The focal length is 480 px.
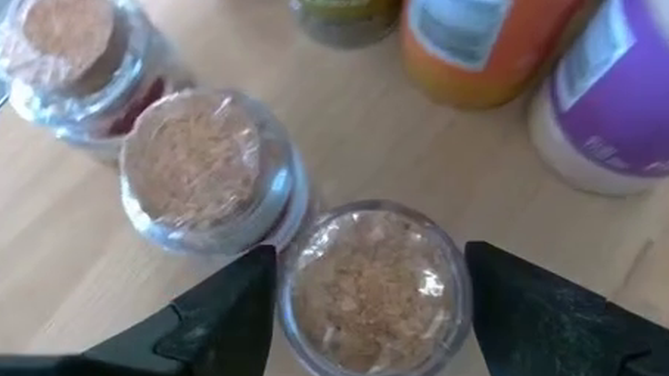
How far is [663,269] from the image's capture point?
18.2cm

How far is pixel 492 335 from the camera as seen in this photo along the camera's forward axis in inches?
3.62

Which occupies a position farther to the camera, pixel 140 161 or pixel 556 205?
pixel 556 205

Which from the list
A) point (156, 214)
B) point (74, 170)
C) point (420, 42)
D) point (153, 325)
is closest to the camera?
point (153, 325)

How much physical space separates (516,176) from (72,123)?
126 mm

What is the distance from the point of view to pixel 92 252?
154 mm

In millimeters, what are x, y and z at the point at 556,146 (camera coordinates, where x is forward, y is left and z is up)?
(139, -64, 12)

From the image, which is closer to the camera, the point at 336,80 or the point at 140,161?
the point at 140,161

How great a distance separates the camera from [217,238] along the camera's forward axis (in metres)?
0.102

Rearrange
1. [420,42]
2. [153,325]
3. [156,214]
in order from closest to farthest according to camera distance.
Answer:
[153,325] < [156,214] < [420,42]

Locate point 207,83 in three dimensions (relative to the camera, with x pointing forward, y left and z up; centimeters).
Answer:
(16.6, 4.5, 3.7)

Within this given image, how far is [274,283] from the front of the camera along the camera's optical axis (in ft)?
0.317

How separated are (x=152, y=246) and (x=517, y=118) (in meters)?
0.125

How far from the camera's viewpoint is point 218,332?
0.217ft

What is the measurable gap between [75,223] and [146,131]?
7.7cm

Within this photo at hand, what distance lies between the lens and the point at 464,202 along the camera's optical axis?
149 millimetres

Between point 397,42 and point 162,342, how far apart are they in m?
0.132

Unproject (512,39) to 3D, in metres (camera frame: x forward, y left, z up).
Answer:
(0.115, -0.043, 0.036)

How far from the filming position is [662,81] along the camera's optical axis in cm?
9.2

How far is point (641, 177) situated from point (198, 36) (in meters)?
0.148

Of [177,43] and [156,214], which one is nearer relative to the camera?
[156,214]

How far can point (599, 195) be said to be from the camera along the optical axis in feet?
0.482

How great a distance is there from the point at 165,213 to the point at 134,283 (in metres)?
0.065
